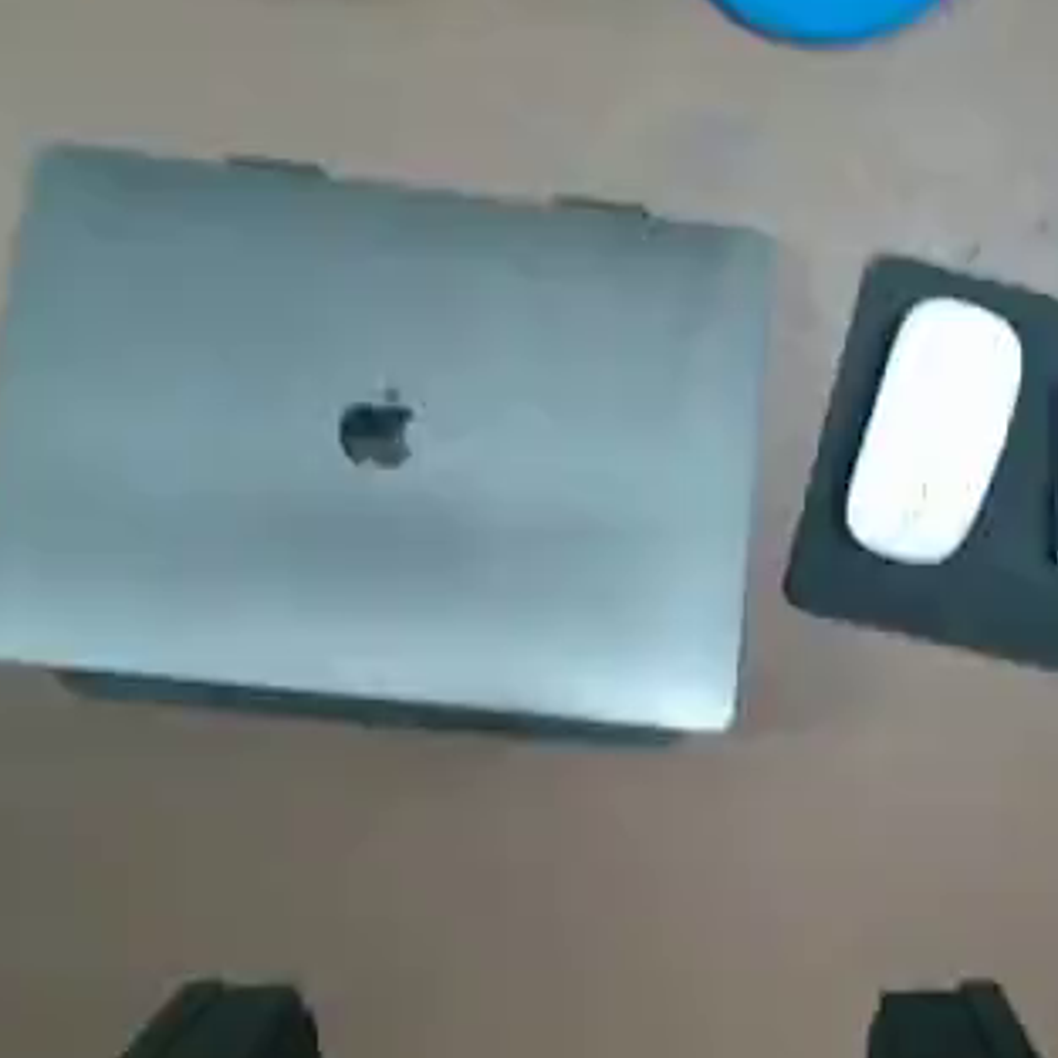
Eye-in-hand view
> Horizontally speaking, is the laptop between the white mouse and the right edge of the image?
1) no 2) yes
1)
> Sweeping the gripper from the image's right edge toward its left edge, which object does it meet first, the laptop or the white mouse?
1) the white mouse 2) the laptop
1)
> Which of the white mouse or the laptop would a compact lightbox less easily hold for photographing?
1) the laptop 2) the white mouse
1)
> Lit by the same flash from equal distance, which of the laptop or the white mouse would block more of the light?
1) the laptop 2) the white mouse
1)
